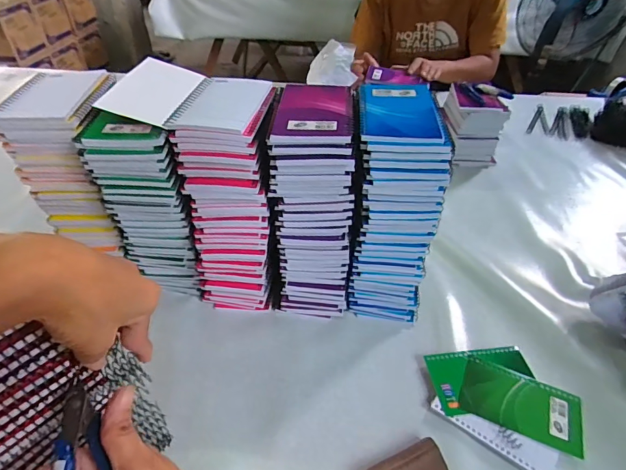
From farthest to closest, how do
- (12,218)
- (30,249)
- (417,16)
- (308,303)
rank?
(417,16)
(12,218)
(308,303)
(30,249)

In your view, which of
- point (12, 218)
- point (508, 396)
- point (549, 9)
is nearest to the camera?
point (508, 396)

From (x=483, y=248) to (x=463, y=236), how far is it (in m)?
0.04

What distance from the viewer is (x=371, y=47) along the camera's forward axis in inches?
49.76

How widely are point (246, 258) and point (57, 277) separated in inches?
13.01

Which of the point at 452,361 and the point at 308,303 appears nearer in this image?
the point at 452,361

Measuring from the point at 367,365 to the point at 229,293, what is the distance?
0.713 ft

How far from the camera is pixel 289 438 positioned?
453mm

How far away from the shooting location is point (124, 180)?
0.45 metres

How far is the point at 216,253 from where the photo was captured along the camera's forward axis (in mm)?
524

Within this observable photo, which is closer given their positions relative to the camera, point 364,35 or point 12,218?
point 12,218

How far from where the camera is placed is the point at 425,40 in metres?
1.24

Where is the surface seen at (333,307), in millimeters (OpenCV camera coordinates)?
(29, 101, 565)

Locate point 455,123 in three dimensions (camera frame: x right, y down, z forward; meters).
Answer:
(0.298, -0.233, 0.845)

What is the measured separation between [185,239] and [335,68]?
22.16 inches

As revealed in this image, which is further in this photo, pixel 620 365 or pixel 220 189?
pixel 620 365

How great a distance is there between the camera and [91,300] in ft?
0.72

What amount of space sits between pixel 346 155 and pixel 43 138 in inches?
13.24

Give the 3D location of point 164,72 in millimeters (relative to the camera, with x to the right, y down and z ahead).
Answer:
(-183, -200, 497)

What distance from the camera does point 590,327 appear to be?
555 millimetres

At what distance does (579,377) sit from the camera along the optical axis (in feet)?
1.66

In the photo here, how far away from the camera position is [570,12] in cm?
165.7

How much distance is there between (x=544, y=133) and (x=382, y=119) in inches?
30.48
